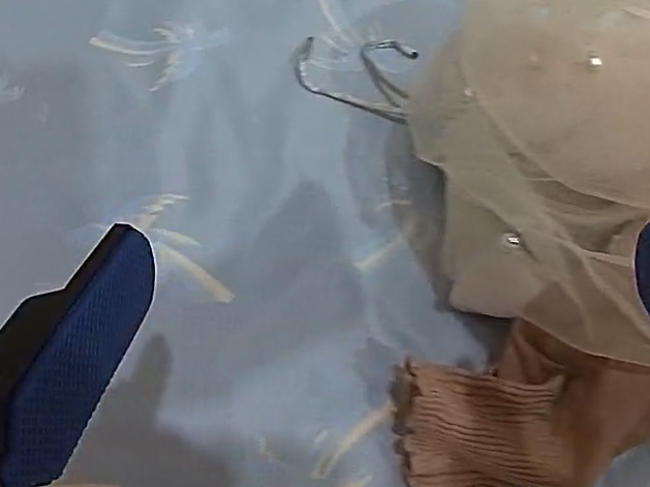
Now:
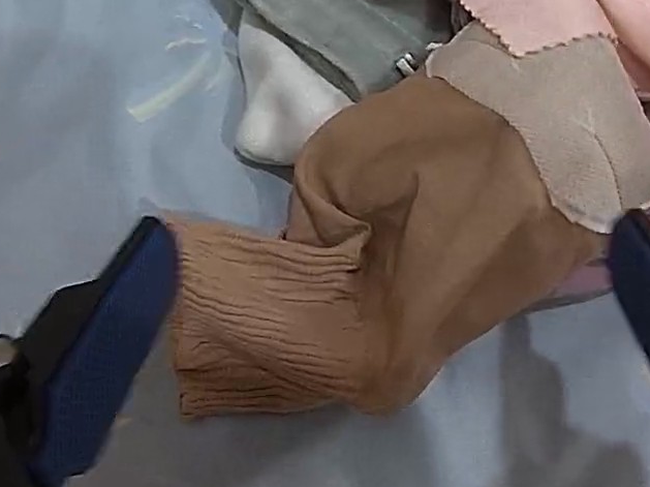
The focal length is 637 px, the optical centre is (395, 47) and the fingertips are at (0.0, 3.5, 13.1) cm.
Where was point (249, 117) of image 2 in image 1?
[465, 275]
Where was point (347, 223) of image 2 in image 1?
[551, 367]
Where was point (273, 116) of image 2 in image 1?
[487, 275]
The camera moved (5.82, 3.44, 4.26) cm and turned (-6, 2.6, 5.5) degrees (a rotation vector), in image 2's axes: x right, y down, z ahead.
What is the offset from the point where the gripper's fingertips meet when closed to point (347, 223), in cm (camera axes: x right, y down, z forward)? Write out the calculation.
Same point in image 1: (551, 367)
Lens distortion: too large to triangulate
Depth by eye ≈ 13.8 cm
Right of the camera = (x - centre x) × depth / focal length = (347 - 395) × 13.8 / 637 = -1.0 cm
Down from the camera = (y - centre y) × depth / focal length = (223 - 47) × 13.8 / 637 = 3.8 cm
From the fingertips = (right, down, depth) - fingertips = (-1.0, 3.8, 13.8) - (0.0, 3.5, 13.1) = (-1.0, 0.3, 0.7) cm
If I closed now, would that point be between the fingertips? maybe
